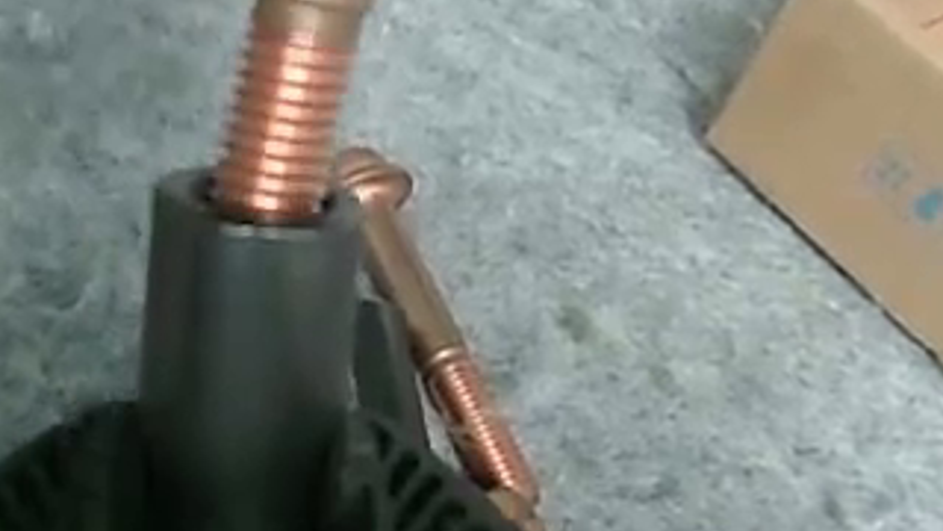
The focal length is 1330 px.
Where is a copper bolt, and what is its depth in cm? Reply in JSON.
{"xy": [484, 441], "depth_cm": 22.5}
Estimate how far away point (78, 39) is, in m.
0.279
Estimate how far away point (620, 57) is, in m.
0.310
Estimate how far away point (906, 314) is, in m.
0.264
